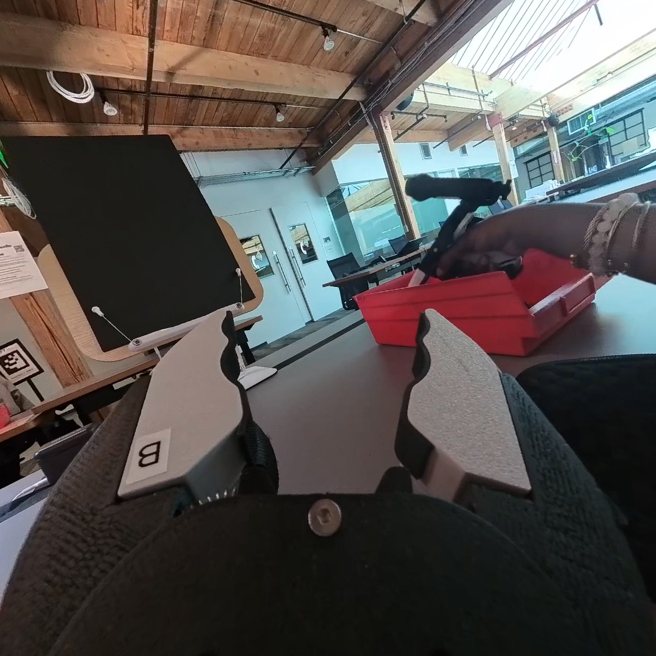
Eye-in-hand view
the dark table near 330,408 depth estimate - 35.2 cm
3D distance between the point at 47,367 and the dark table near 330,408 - 312.4 cm
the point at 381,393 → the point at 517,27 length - 637.2 cm
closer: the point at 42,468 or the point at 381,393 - the point at 381,393
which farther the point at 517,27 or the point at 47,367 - the point at 517,27
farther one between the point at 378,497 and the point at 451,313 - the point at 451,313
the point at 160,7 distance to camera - 237.9 cm
